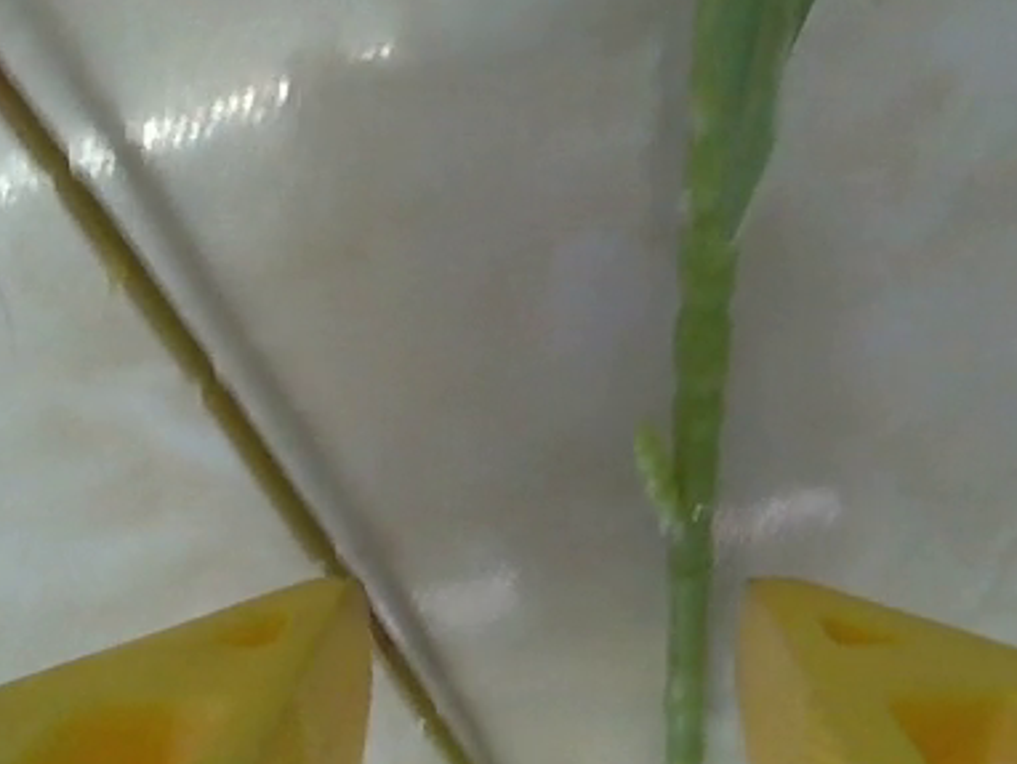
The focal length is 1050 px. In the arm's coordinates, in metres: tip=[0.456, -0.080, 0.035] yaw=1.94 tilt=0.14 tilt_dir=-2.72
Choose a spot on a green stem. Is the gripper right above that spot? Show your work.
Green stem: pixel (704, 331)
Going straight down, the gripper lands at: (555, 479)
Offset right in the picture ≈ 0.015 m
Offset up in the picture ≈ 0.018 m
Picture right, in the arm's axes = (cos(yaw), sin(yaw)) = (cos(1.94), sin(1.94)) = (-0.361, 0.933)
Picture up, in the arm's axes = (-sin(yaw), cos(yaw)) = (-0.933, -0.361)
Move = offset right × picture right + offset up × picture up = 0.015 × (-0.361, 0.933) + 0.018 × (-0.933, -0.361) = (-0.022, 0.007) m
Target = tip + move = (0.456, -0.080) + (-0.022, 0.007) = (0.434, -0.073) m
Length of the move = √((-0.022)² + 0.007²) = 0.023 m
Lined up (within 0.02 m)? 0.023 ≥ 0.02, so no
